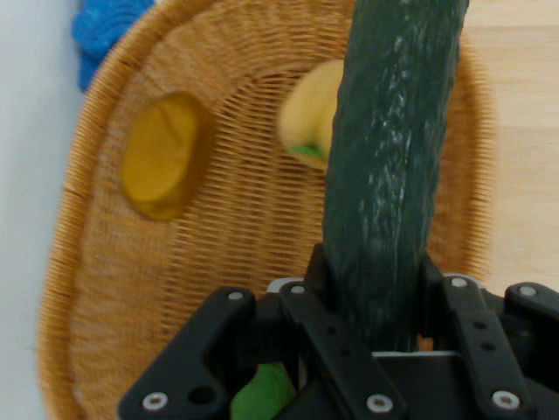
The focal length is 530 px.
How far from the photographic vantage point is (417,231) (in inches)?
6.26

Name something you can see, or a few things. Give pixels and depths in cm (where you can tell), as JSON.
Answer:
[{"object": "lemon", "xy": [311, 119], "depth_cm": 30.7}, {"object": "basket", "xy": [105, 263], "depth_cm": 37.6}, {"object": "green pepper", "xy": [262, 395]}, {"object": "cucumber", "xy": [393, 165], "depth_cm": 15.5}]

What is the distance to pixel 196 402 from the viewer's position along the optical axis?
10.4 centimetres

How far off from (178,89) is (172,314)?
0.168 metres

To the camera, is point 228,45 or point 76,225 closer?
point 76,225

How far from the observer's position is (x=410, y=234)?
0.157 meters

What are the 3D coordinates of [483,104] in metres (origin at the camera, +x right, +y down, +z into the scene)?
(0.108, -0.056, 0.284)

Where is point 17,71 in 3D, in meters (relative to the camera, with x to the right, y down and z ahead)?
(-0.258, -0.135, 0.524)

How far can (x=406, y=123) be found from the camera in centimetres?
15.4

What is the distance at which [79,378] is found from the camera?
350 mm

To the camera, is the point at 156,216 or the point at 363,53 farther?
the point at 156,216

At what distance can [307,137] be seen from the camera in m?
0.312

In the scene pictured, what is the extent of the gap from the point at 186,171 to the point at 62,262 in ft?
0.322

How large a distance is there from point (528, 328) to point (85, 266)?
296 millimetres

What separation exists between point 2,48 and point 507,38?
1.467 ft

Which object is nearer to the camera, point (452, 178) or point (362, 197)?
point (362, 197)

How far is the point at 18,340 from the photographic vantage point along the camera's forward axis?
493 millimetres

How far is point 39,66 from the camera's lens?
0.551 meters
